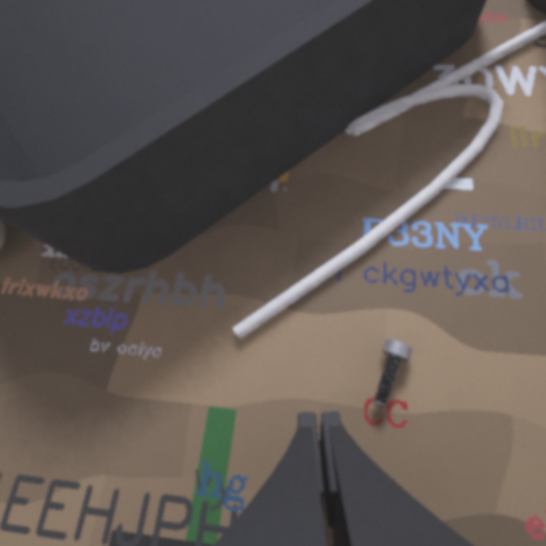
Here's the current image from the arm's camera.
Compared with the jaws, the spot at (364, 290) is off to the right.
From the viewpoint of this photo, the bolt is 121 mm away.
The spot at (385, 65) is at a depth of 148 mm.
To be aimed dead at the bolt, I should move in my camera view up.
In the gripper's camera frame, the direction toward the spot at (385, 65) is up.
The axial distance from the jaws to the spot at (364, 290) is 38 mm.
